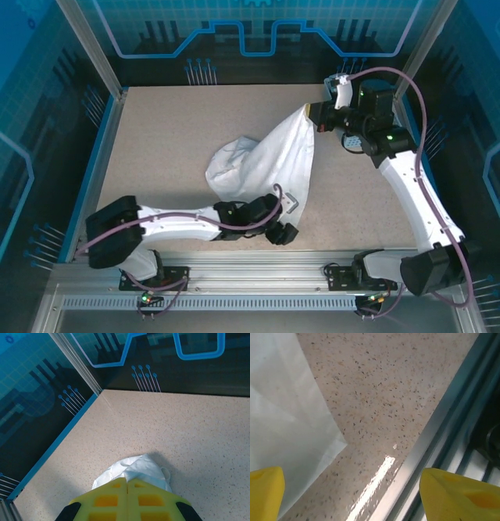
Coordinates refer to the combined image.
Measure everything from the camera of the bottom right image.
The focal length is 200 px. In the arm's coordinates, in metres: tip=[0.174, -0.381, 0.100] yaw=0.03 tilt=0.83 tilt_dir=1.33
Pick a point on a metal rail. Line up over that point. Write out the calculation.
Metal rail: pixel (472, 394)
Where the gripper would land: (325, 474)
Offset right in the image: about 0.170 m
Offset up in the image: about 0.090 m
Image right, in the arm's axes = (cos(yaw), sin(yaw)) = (cos(0.03), sin(0.03)) = (1.000, 0.030)
Image up, in the arm's axes = (-sin(yaw), cos(yaw)) = (-0.030, 1.000)
Move = offset right * image right + offset up * image up = 0.170 * (1.000, 0.030) + 0.090 * (-0.030, 1.000) = (0.167, 0.095) m
Target = tip + move = (0.174, -0.381) + (0.167, 0.095) = (0.341, -0.286) m
Length of the move = sqrt(0.167^2 + 0.095^2) = 0.192 m
Lined up before moving (within 0.02 m)? 0.192 >= 0.02, so no
